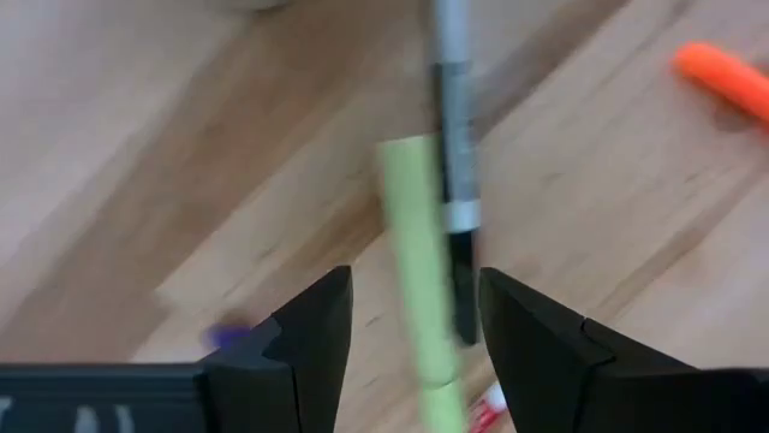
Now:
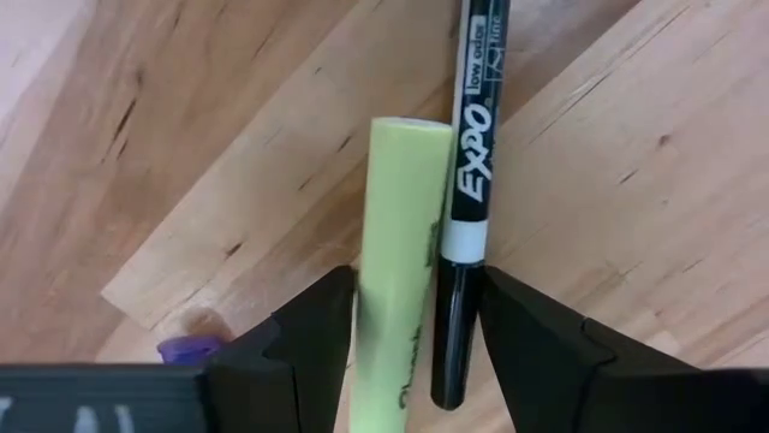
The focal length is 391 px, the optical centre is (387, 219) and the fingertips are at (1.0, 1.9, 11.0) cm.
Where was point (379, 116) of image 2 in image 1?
[383, 141]
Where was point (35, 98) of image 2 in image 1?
[134, 144]
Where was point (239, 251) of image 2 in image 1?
[272, 255]
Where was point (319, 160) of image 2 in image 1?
[336, 187]
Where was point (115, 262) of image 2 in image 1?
[170, 267]
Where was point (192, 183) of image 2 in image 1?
[240, 205]
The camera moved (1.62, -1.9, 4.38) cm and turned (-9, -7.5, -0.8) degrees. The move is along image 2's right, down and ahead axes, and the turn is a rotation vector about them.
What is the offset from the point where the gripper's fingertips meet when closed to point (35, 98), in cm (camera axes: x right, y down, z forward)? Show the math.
Same point in image 1: (134, 144)
Lens distortion: small
With the camera's turn undone = (134, 144) rotated by (9, 7.5, 0.8) degrees = (194, 83)
Shift in x = 194 − 35 = 159 px
Pixels from centre = 194 − 387 = -193 px
Depth = (focal length × move right − pixels from centre × move ahead) ÷ shift = (391 × 1.62 − (-193) × 4.38) ÷ 159 = (633.42 − (-845.34)) ÷ 159 = 1478.76 ÷ 159 = 9.3 cm
Right of the camera = (x − centre x) × depth ÷ focal length = (35 − 387) × 9.3 ÷ 391 = -8.4 cm
Down from the camera = (y − centre y) × depth ÷ focal length = (98 − 219) × 9.3 ÷ 391 = -2.9 cm
Offset = (right, down, depth) − fingertips = (-8.4, -2.9, 9.3) − (1.0, 1.9, 11.0) = (-9.4, -4.8, -1.7) cm
If I closed now, would that point be between the fingertips? no
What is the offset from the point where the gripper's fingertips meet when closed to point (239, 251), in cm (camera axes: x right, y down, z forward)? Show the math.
Same point in image 1: (272, 255)
Lens distortion: small
With the camera's turn undone = (272, 255) rotated by (9, 7.5, 0.8) degrees = (326, 192)
Shift in x = 326 − 239 = 87 px
Pixels from centre = 326 − 387 = -61 px
Depth = (focal length × move right − pixels from centre × move ahead) ÷ shift = (391 × 1.62 − (-61) × 4.38) ÷ 87 = (633.42 − (-267.18)) ÷ 87 = 900.6 ÷ 87 = 10.4 cm
Right of the camera = (x − centre x) × depth ÷ focal length = (239 − 387) × 10.4 ÷ 391 = -3.9 cm
Down from the camera = (y − centre y) × depth ÷ focal length = (251 − 219) × 10.4 ÷ 391 = 0.9 cm
Offset = (right, down, depth) − fingertips = (-3.9, 0.9, 10.4) − (1.0, 1.9, 11.0) = (-4.9, -1.0, -0.6) cm
If I closed now, would that point be between the fingertips? maybe
